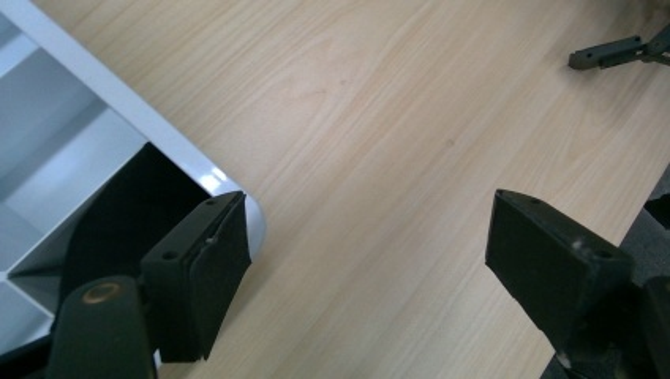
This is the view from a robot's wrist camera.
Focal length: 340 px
Input: So how much further back is the spot at pixel (574, 182) than the spot at pixel (128, 155), then? Measure in cm.
Output: 6.5
Input: how far away is the spot at pixel (100, 166) from the camera in this shot
Measure in cm.
Output: 19.0
Input: how far away is the spot at pixel (318, 128) from the camera in this shot
Measure in cm.
Output: 22.2
Input: If I'm looking through this camera, how far away is the spot at pixel (478, 221)? Measure in cm.
Output: 23.7
